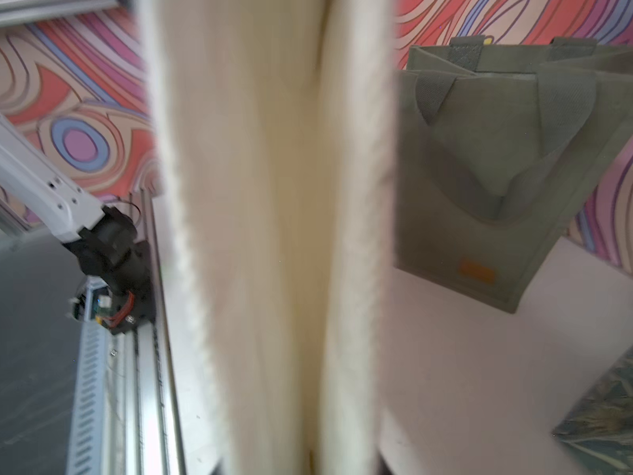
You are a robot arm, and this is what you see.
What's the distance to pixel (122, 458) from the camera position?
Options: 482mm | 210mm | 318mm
318mm
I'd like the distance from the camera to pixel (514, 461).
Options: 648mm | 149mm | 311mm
311mm
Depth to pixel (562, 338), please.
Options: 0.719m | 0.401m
0.401m
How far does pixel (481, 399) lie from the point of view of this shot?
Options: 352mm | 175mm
352mm
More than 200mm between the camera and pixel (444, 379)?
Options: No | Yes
Yes
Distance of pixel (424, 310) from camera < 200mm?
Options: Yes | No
No
